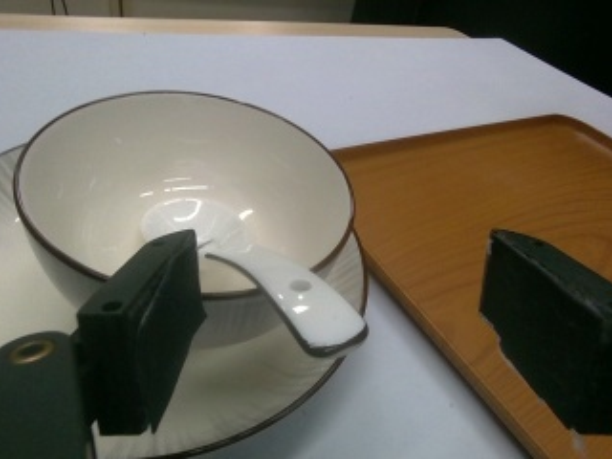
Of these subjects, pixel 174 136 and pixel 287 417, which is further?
pixel 174 136

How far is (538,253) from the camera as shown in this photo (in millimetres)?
87

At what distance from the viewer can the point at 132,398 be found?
0.067 m

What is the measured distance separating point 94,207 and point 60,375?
0.123 meters

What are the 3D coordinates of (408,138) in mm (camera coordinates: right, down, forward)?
(83, -74, 338)

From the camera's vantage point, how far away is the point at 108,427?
0.224 feet

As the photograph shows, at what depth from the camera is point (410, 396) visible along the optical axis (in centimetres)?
18.4

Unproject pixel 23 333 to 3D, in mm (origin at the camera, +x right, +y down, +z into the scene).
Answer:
(-109, 40, 157)

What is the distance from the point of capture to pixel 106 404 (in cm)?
6.7

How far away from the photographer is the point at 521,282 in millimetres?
87

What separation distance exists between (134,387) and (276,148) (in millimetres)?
141

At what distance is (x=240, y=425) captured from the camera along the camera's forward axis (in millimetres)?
134

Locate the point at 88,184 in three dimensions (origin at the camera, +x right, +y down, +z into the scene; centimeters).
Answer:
(-8.6, -1.8, 16.3)

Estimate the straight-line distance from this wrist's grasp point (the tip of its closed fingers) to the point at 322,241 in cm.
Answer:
4.8

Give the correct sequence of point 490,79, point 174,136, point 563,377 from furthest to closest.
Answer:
1. point 490,79
2. point 174,136
3. point 563,377

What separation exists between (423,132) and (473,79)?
0.672 feet

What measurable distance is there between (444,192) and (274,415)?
0.226m

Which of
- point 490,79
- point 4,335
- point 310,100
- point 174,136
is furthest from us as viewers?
point 490,79

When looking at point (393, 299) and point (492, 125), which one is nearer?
point (393, 299)

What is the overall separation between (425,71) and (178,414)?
486mm

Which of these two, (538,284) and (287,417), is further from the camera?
(287,417)

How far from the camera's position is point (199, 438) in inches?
5.05

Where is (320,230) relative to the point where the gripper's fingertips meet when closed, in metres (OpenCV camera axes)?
(-0.002, -0.007, 0.053)

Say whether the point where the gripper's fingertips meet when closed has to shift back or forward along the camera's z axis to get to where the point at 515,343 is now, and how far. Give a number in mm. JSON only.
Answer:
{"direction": "back", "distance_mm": 24}

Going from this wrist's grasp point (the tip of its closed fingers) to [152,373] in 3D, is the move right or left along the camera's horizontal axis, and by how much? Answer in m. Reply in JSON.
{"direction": "left", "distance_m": 0.035}

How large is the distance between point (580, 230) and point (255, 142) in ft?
0.863

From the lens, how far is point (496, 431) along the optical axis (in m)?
0.181
